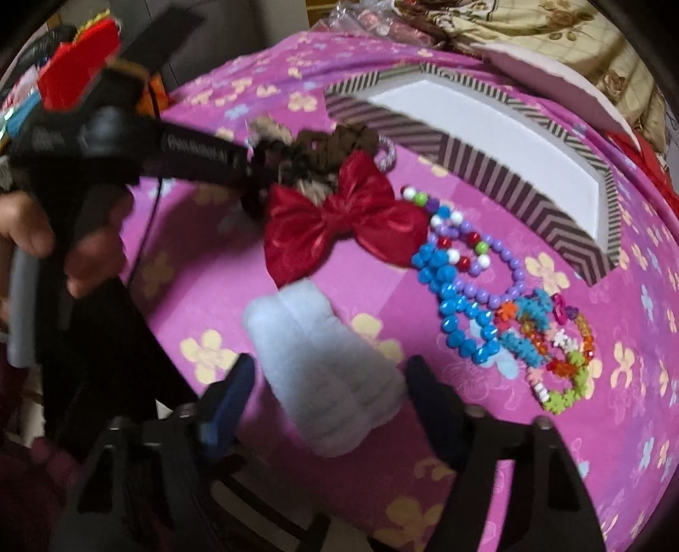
Question: From where the camera sits, does point (256, 189) lie nearer than point (385, 329)?
Answer: no

Question: What distance is point (329, 170) from the camera at? Roughly is fine. Reply in plain English.
Answer: About 18 centimetres.

Question: What's the distance from my viewpoint to point (178, 94)? Roughly is fine. Reply in plain English.
Answer: About 44 centimetres.

